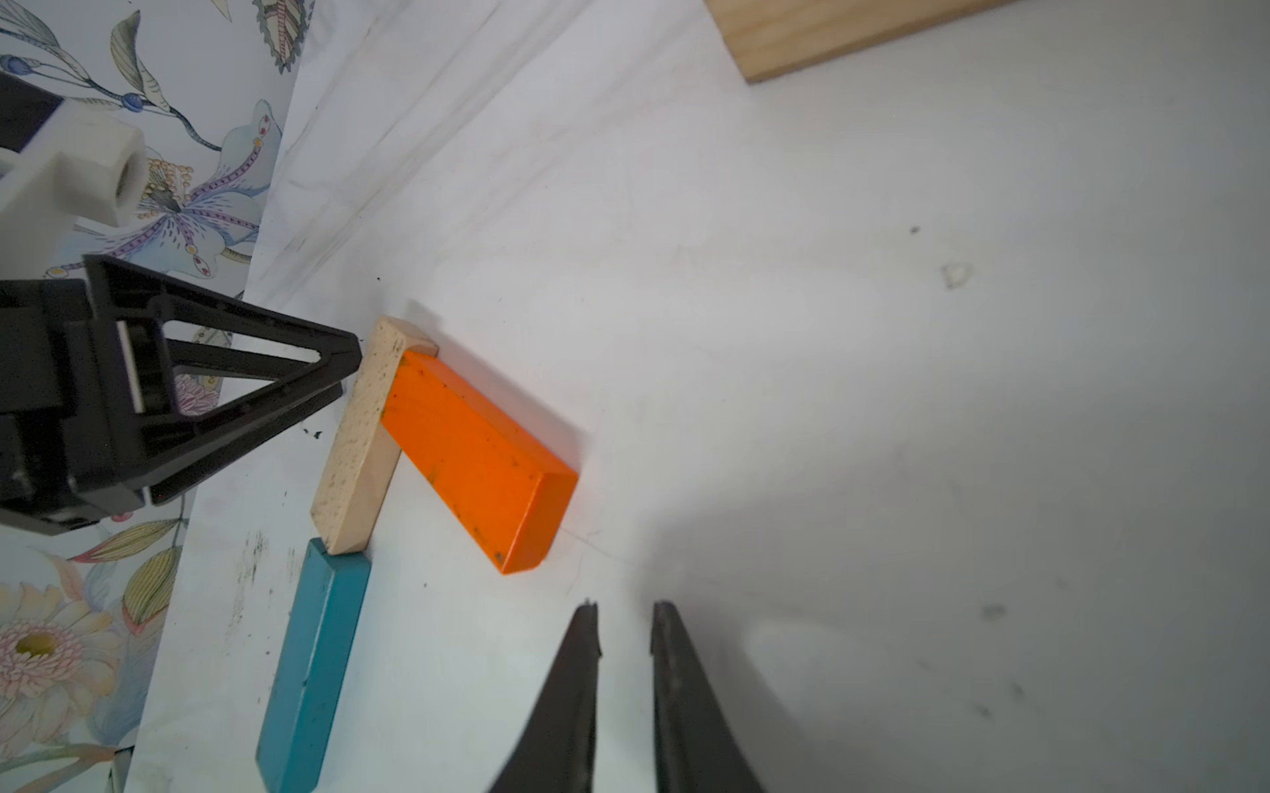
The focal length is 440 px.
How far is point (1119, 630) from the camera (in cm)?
6.0
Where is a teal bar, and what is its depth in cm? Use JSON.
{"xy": [313, 665], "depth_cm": 16.8}
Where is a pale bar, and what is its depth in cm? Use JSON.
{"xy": [356, 439], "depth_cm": 17.2}
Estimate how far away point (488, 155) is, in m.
0.174
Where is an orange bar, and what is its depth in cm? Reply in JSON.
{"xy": [474, 459], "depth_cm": 12.5}
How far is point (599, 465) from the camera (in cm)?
11.6
